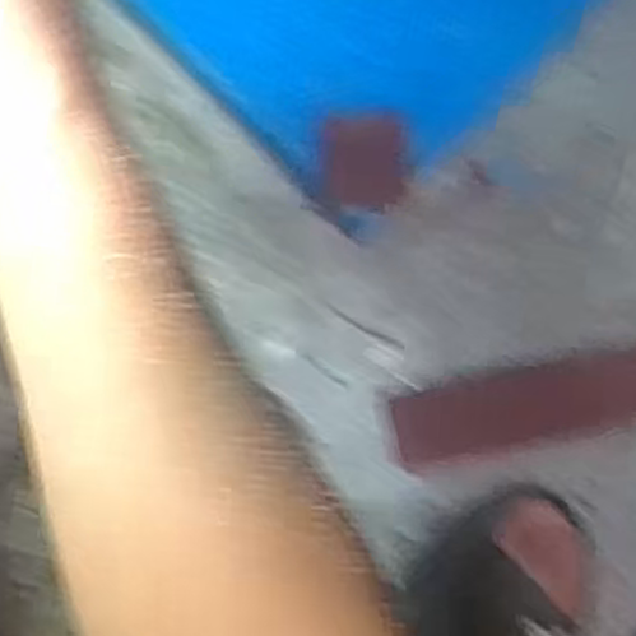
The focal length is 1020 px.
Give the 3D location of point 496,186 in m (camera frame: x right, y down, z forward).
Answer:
(0.129, -0.094, 0.751)

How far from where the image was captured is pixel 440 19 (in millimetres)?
733

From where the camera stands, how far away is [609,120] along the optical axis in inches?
29.72

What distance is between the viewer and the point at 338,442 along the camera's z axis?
0.744 m

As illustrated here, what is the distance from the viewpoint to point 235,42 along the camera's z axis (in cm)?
72.4

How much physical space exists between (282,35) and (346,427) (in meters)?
0.283

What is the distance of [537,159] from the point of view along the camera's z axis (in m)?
0.751

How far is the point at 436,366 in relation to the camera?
0.750m

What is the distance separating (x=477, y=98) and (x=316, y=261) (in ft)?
0.531

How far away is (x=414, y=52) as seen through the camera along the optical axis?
73.5 cm

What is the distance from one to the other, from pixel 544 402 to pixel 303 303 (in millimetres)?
189

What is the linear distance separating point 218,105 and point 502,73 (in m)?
0.202

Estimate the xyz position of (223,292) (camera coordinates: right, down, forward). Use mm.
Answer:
(-69, -18, 742)

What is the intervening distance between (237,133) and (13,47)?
0.449 m

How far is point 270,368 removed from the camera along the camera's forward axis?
746 millimetres

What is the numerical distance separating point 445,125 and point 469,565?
31.7cm

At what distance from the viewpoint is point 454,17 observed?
2.406ft

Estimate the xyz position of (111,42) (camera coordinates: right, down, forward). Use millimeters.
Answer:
(-145, -192, 717)
